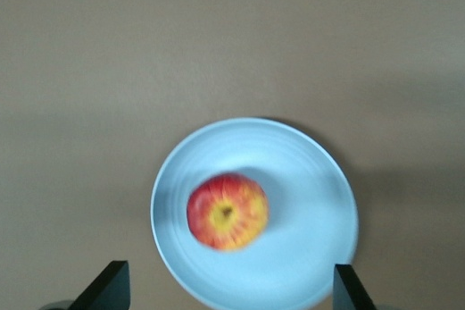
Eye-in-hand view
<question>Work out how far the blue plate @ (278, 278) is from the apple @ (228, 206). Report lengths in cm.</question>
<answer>About 11.3 cm</answer>
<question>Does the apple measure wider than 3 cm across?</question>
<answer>Yes</answer>
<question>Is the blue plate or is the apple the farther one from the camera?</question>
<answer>The blue plate</answer>
